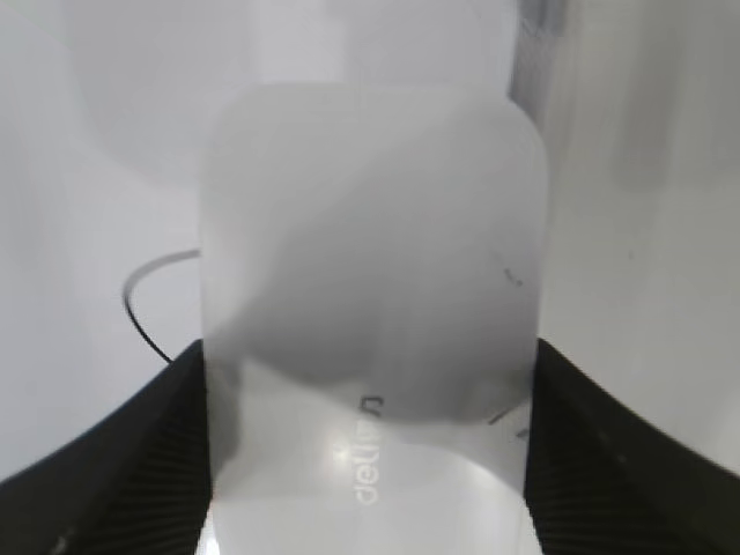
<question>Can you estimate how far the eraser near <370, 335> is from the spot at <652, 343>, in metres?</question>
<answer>0.222 m or so.</answer>
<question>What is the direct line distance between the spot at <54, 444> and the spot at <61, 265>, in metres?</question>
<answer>Close to 0.083 m.</answer>
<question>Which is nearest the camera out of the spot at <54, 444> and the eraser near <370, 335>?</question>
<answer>The eraser near <370, 335> is the nearer one.</answer>
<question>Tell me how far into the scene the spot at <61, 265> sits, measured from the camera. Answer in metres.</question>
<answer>0.247 m.</answer>
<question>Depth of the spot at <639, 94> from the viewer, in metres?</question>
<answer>I'd say 0.256 m.</answer>
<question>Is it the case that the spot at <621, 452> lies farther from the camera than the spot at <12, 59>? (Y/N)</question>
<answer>N</answer>
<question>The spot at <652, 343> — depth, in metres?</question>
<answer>Roughly 0.277 m from the viewpoint.</answer>
